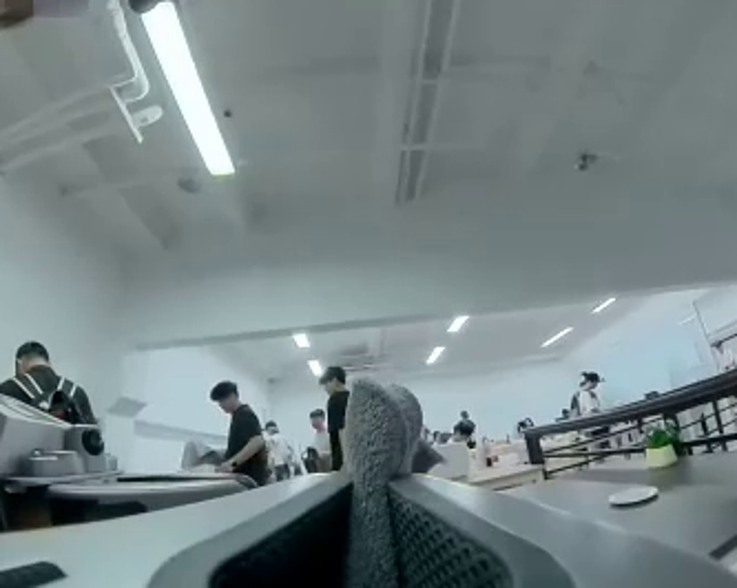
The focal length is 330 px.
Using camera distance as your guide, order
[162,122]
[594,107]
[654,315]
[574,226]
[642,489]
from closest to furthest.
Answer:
[642,489] < [162,122] < [594,107] < [574,226] < [654,315]

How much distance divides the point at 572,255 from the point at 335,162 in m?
2.555

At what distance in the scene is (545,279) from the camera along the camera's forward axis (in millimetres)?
3099

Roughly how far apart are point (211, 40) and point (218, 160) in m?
0.860

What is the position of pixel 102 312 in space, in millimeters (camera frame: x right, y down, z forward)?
(-2426, 141, 2604)

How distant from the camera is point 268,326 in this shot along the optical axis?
2.905 meters

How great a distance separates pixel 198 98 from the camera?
157.5 centimetres

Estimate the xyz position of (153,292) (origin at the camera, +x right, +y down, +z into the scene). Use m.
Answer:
(-2.130, -0.032, 3.015)

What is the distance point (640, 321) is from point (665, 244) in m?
2.452

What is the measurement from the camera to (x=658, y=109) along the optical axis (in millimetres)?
2538

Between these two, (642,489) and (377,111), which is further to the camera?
(377,111)

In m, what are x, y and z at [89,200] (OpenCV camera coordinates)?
(-2.409, -0.847, 2.388)

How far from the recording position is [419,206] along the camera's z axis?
11.017 ft

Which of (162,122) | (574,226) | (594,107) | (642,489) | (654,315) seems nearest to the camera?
(642,489)

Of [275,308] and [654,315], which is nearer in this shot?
[275,308]

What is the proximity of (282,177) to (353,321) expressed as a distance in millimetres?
1482

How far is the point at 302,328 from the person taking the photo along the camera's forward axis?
2.920 metres

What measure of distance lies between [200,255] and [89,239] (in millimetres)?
1056

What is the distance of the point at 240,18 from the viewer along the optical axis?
176.3 centimetres

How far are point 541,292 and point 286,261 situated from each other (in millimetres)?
2476

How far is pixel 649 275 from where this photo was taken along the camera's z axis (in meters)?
3.120

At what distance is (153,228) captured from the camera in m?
2.889

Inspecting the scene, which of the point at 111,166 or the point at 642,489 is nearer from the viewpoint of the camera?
the point at 642,489
